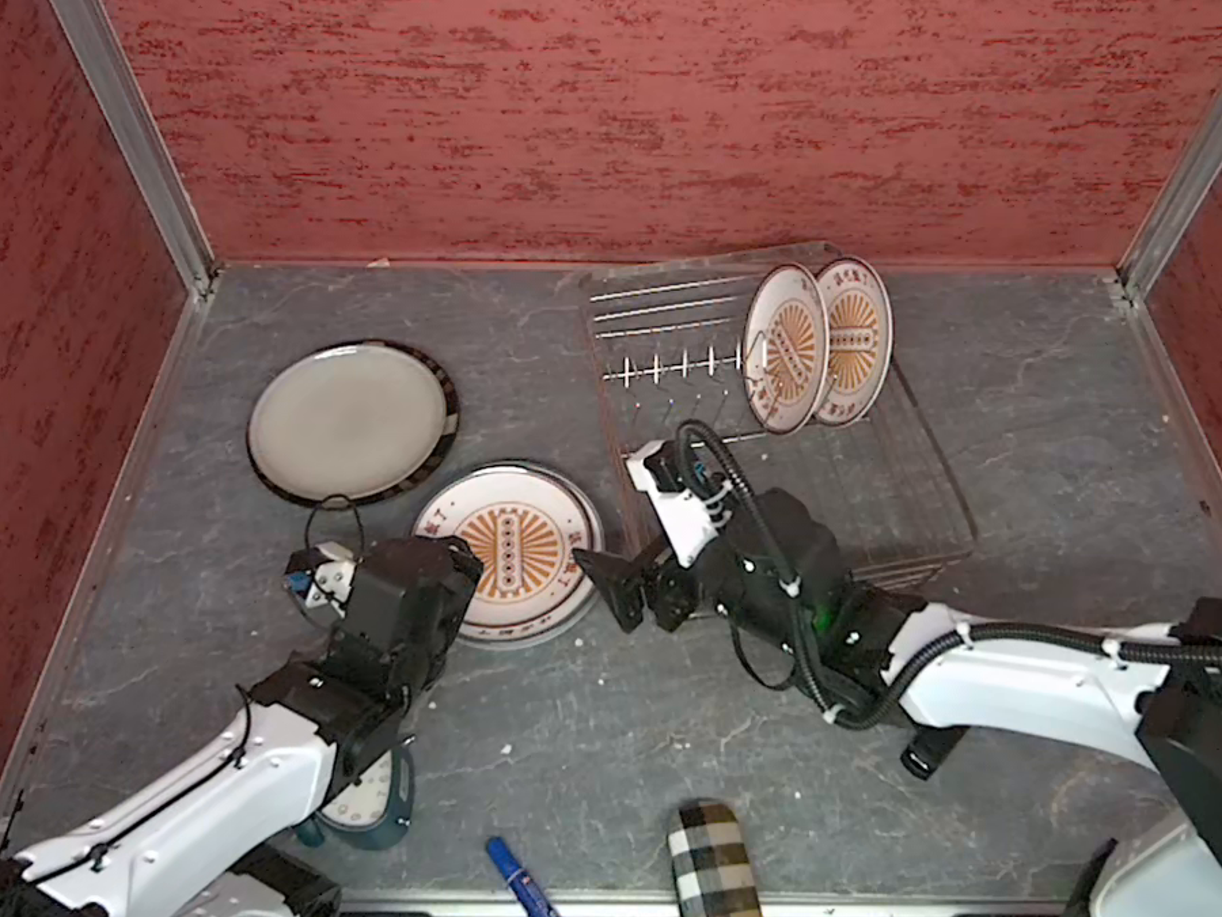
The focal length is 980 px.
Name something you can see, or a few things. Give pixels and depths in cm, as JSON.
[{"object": "dark rimmed cream plate", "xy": [341, 424], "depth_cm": 105.6}, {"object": "white grey line plate", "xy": [359, 421], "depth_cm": 105.7}]
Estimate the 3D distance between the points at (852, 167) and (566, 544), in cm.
55.7
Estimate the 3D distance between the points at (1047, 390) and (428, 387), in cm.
71.2
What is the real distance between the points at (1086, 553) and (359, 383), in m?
0.794
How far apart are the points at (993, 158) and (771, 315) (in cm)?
33.6
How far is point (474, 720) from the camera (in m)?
0.885
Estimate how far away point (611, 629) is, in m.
0.938
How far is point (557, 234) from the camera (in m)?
1.255
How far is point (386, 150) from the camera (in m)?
1.143
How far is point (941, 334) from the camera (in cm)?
119.6
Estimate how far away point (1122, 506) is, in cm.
103.2
